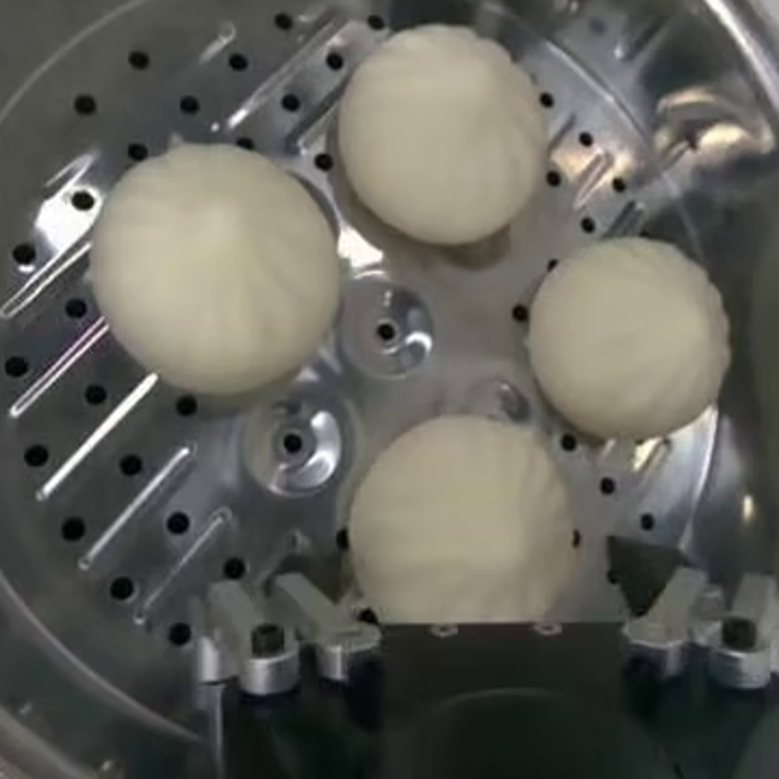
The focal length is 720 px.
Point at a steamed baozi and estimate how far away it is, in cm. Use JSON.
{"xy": [218, 267], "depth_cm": 19.7}
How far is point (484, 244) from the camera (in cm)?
27.1
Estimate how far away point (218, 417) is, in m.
0.234
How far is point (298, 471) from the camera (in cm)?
23.9
